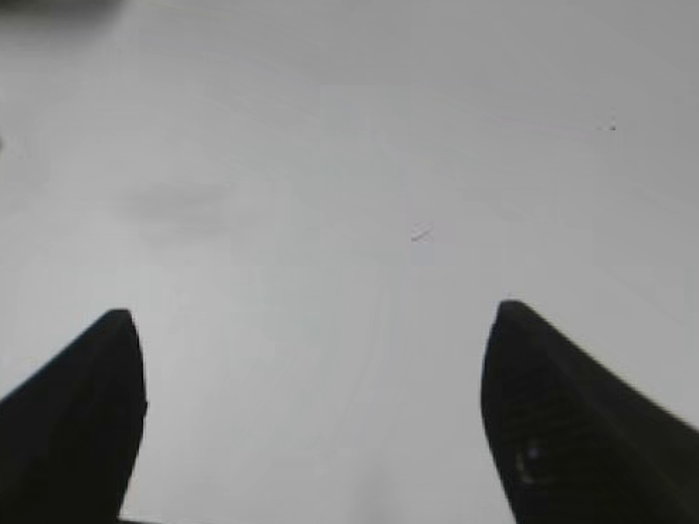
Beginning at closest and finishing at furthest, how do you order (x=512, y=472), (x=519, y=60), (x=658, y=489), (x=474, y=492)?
(x=658, y=489) < (x=512, y=472) < (x=474, y=492) < (x=519, y=60)

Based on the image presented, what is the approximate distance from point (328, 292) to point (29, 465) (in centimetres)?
24.7

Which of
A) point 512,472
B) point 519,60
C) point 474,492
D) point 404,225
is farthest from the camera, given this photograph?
point 519,60

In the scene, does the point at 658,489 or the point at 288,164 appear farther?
the point at 288,164

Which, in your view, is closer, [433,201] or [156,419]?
[156,419]

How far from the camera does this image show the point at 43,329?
1.010ft

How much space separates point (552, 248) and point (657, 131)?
0.296 ft

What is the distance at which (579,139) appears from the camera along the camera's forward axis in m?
0.36

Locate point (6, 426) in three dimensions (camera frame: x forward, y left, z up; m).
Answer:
(0.082, 0.040, -0.019)

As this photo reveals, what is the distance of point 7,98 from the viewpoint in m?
0.35

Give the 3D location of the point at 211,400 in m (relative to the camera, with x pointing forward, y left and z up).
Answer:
(0.301, 0.059, -0.059)

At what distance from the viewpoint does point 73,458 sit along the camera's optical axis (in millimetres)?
90

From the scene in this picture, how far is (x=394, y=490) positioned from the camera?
29.3 centimetres

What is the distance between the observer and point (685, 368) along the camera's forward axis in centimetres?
31.8

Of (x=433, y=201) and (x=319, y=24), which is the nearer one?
(x=433, y=201)

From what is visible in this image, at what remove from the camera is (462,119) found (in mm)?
358

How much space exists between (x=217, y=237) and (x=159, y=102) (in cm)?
8.3

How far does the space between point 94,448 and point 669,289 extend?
0.976 ft

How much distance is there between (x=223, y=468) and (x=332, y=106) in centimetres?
18.3

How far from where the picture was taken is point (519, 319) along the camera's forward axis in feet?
0.37

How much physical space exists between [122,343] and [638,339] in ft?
0.89

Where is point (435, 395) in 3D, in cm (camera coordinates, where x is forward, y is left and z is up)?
(30.7, -3.7, -5.8)

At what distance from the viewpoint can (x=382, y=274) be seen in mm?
326
